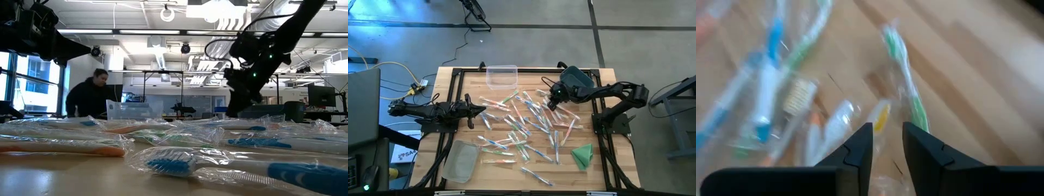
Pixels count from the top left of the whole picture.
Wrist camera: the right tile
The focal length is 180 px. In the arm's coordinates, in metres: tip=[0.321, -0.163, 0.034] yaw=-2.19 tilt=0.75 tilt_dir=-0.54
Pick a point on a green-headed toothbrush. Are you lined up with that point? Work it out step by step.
Green-headed toothbrush: at (909, 82)
Where the gripper would land if lowered straight down: (889, 138)
Error right in the picture ≈ 0.019 m
Error up in the picture ≈ 0.049 m
Picture right, in the arm's axes = (cos(yaw), sin(yaw)) = (cos(-2.19), sin(-2.19)) = (-0.580, -0.814)
Picture up, in the arm's axes = (-sin(yaw), cos(yaw)) = (0.814, -0.580)
Move = error right * picture right + error up * picture up = 0.019 * (-0.580, -0.814) + 0.049 * (0.814, -0.580) = (0.029, -0.044) m
Goal = tip + move = (0.321, -0.163) + (0.029, -0.044) = (0.350, -0.207) m
Length of the move = sqrt(0.029^2 + (-0.044)^2) = 0.053 m
Lined up (within 0.02 m)? 0.053 >= 0.02, so no
